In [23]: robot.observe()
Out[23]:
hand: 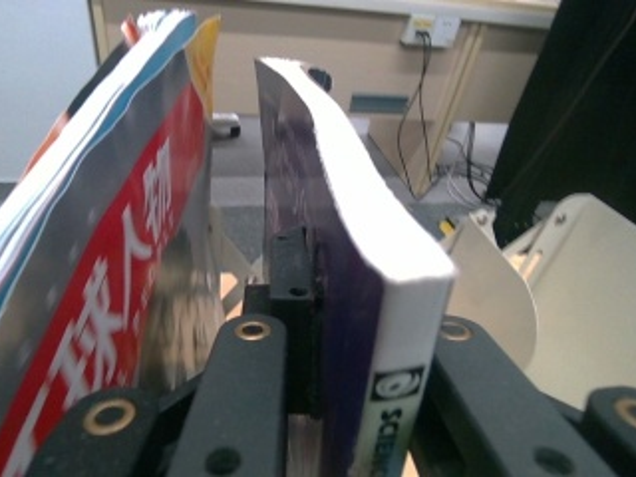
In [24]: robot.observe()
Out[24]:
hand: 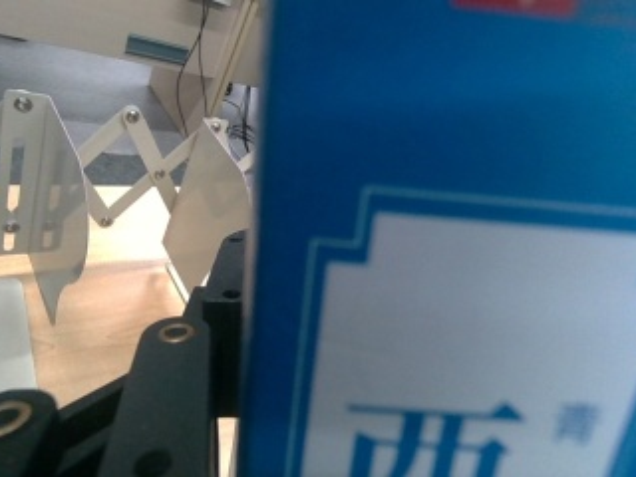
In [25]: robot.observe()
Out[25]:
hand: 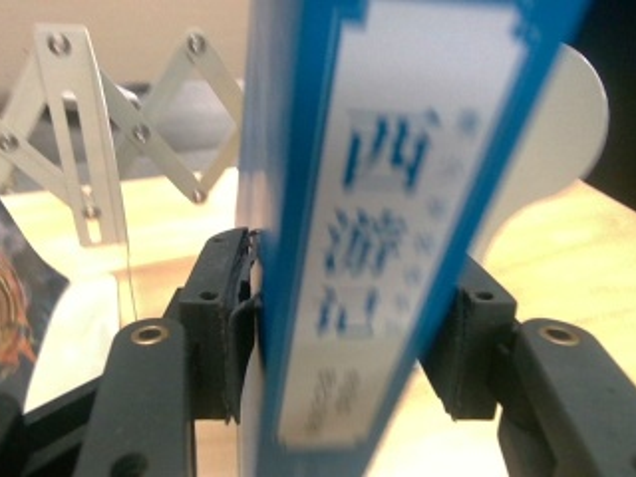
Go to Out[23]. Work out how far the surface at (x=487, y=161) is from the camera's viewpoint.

82.3 in

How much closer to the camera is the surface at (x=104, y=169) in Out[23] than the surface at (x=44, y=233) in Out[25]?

9.0 in

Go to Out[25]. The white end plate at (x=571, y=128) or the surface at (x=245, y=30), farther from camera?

the surface at (x=245, y=30)

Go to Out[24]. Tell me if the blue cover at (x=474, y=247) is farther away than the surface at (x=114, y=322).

no

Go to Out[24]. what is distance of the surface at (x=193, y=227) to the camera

13.8 in

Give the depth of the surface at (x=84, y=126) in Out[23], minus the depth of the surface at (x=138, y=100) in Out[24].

-72.0 in

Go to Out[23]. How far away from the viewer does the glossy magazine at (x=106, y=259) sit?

3.1 in

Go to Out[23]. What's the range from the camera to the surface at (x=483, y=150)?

81.1 in

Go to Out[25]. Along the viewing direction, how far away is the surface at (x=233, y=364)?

3.0 in

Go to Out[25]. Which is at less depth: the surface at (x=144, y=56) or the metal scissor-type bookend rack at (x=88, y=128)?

the metal scissor-type bookend rack at (x=88, y=128)

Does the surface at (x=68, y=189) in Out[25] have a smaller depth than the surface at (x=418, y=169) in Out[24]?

no

